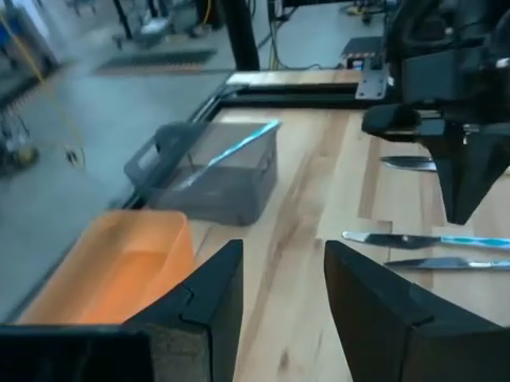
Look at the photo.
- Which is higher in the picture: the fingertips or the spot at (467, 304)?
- the fingertips
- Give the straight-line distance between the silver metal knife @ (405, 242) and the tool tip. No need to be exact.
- about 33 centimeters
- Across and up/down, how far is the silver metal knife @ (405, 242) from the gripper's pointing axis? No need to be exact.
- right: 16 centimeters, down: 13 centimeters
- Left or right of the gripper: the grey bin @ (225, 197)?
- left
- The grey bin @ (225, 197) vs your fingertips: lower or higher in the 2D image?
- higher
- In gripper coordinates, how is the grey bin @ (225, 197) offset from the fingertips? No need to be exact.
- left: 5 centimeters, down: 10 centimeters, forward: 32 centimeters
